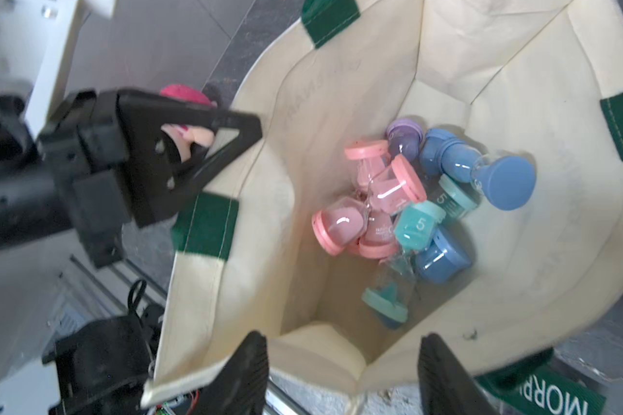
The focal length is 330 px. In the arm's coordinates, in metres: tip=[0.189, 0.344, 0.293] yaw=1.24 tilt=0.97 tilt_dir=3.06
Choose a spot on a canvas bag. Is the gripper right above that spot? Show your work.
Canvas bag: pixel (502, 36)
Spot straight below the gripper: (445, 340)
Gap right in the image ≈ 0.081 m
Gap up in the image ≈ 0.184 m
Image right, in the arm's axes = (cos(yaw), sin(yaw)) = (cos(1.24), sin(1.24)) = (0.325, 0.946)
Image up, in the arm's axes = (-sin(yaw), cos(yaw)) = (-0.946, 0.325)
Move = gap right × image right + gap up × image up = 0.081 × (0.325, 0.946) + 0.184 × (-0.946, 0.325) = (-0.148, 0.136) m
New position = tip + move = (0.189, 0.344) + (-0.148, 0.136) = (0.041, 0.480) m
Distance to move = √((-0.148)² + 0.136²) = 0.201 m
Lined up (within 0.02 m)? 0.201 ≥ 0.02, so no
